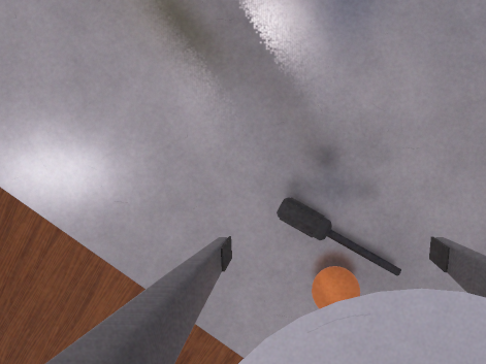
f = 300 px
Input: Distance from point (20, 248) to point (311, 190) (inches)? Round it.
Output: 61 in
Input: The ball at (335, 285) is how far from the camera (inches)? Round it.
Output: 9 in
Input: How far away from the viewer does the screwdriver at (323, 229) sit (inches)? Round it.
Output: 10 in
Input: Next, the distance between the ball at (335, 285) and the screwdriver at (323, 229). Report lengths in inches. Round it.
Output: 2 in
